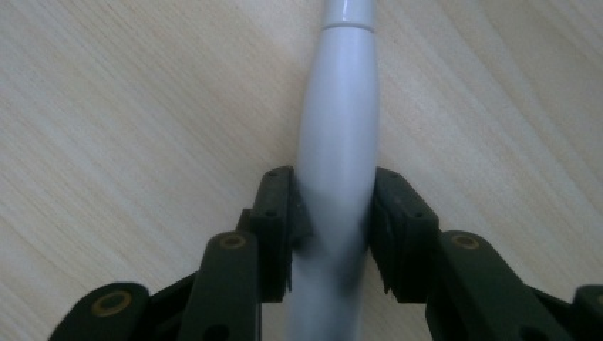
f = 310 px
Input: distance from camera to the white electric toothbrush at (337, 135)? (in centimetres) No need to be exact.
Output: roughly 8cm
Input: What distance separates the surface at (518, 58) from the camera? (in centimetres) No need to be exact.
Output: roughly 11cm
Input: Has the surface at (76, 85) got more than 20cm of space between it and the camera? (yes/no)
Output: no
